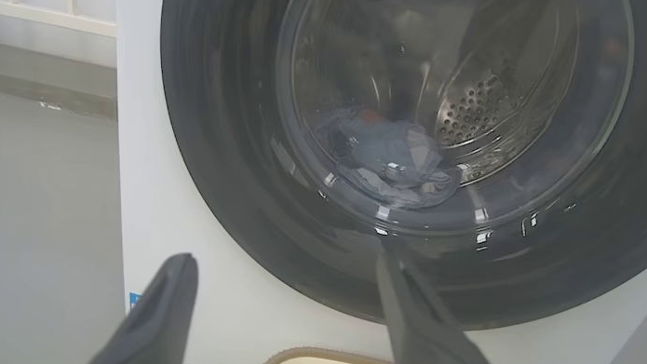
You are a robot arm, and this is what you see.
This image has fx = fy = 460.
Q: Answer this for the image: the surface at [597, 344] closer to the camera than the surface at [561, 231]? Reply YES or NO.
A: NO.
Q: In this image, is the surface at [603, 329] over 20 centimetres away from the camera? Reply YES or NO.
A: YES.
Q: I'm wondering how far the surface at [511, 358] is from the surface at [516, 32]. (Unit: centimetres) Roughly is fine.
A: 38
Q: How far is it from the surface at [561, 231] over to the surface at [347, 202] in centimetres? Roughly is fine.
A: 21
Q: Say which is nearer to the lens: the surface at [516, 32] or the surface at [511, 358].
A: surface at [516, 32]
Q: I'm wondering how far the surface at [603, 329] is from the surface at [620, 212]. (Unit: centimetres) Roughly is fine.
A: 18
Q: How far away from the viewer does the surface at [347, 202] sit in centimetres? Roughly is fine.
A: 48
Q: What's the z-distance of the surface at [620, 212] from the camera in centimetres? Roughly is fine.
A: 41
